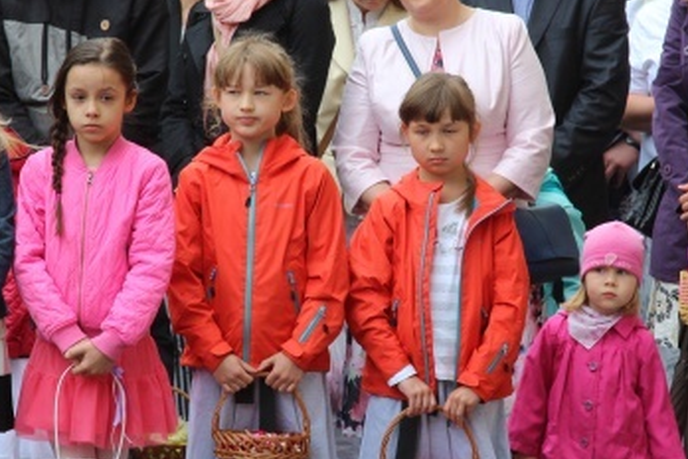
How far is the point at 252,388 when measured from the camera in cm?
1213

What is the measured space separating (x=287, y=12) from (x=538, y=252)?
6.00 ft

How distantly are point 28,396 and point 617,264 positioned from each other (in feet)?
6.51

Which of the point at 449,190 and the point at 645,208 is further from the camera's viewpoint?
the point at 645,208

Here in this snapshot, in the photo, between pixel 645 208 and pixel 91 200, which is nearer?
pixel 91 200

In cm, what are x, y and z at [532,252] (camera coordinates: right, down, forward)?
(64, 8, 1253)

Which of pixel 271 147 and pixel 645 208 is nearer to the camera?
pixel 271 147

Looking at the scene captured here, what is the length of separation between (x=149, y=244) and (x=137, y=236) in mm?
57

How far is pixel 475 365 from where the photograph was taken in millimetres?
11813

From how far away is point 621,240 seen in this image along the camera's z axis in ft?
40.2

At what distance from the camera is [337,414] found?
13675 mm

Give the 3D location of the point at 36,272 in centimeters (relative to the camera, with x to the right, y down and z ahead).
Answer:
(-98, 14, 1190)

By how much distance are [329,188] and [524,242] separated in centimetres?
75

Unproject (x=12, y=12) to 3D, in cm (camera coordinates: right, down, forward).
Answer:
(-125, -82, 1398)

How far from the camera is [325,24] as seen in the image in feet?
45.6

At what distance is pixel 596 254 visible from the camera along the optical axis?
12294 mm

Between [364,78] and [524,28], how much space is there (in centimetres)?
60

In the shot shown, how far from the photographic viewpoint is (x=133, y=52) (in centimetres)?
1390

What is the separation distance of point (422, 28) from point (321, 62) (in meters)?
0.81

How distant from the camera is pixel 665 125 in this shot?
44.6ft

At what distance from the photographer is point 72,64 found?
40.1 feet
